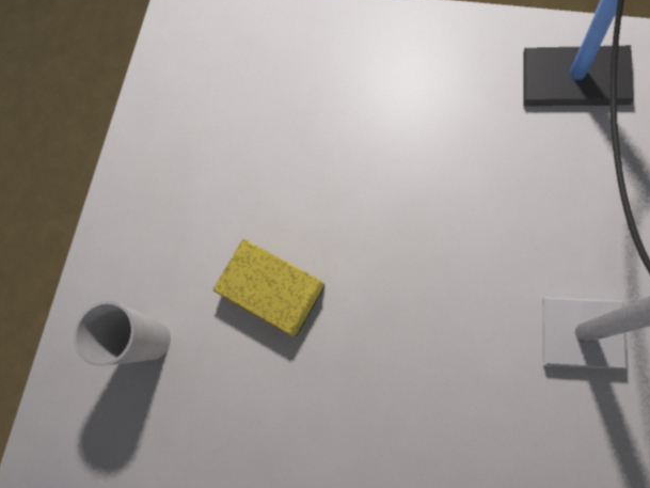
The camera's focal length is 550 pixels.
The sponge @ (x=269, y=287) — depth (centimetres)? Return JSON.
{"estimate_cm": 61.9}

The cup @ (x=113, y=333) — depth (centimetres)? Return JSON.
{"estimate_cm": 62.7}

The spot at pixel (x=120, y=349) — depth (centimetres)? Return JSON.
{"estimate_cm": 63.1}

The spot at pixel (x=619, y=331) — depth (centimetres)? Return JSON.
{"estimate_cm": 43.9}

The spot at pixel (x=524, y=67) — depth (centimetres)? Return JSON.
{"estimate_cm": 64.0}

